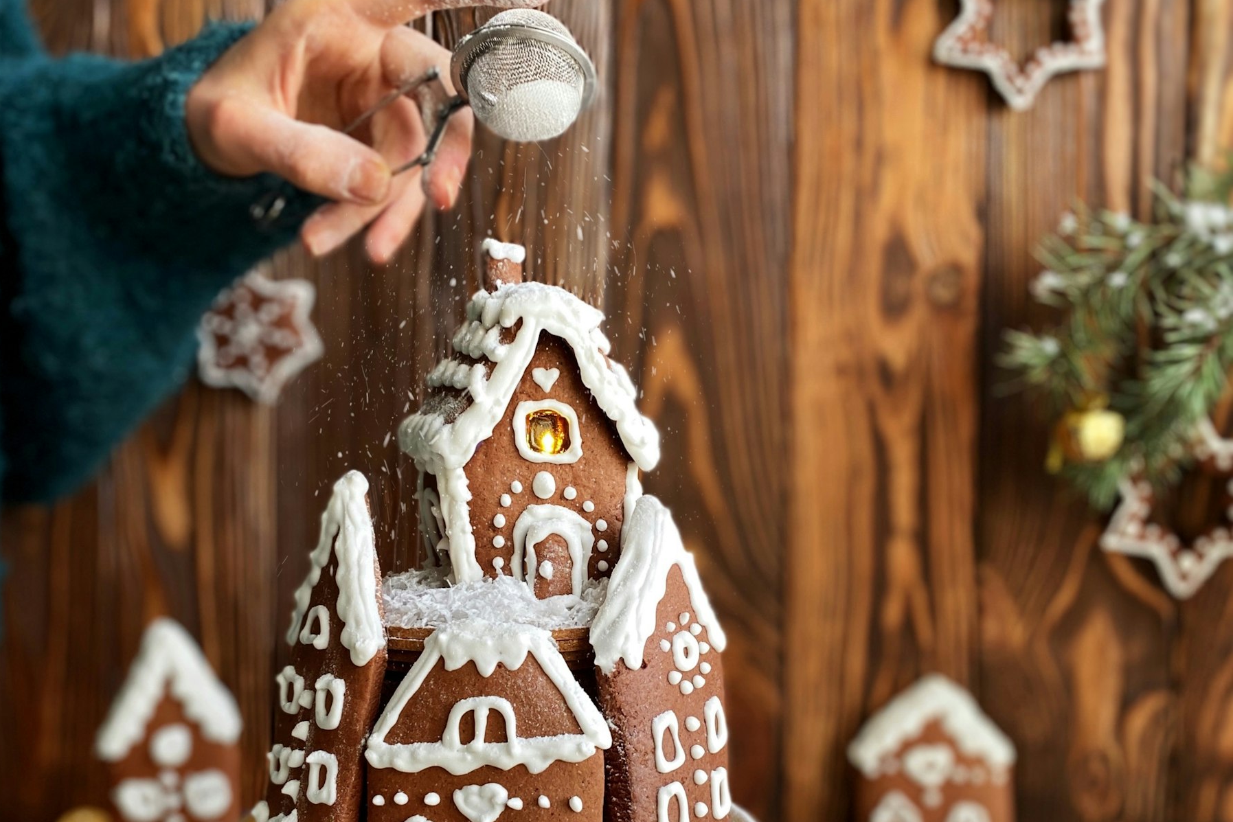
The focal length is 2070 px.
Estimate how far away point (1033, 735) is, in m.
1.025
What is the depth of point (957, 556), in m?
1.021
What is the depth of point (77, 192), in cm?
90.8
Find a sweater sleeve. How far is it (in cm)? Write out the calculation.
Position in the image: (109, 248)
Opposite edges: (61, 493), (143, 62)
Size in the image = sqrt((143 - 61)^2 + (493 - 62)^2) = 439 px
Actual size: about 19.3 cm
Depth = focal length * actual size / size in the image = 2070 * 19.3 / 439 = 91.0 cm
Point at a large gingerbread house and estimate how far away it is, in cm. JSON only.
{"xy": [509, 660], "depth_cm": 68.3}
